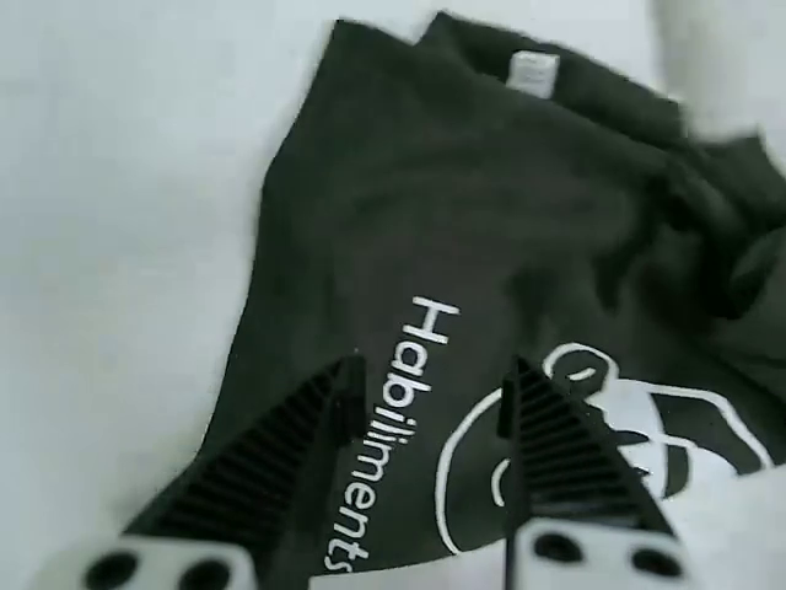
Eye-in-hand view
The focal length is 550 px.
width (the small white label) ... 1.8 centimeters
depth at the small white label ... 22.0 centimeters
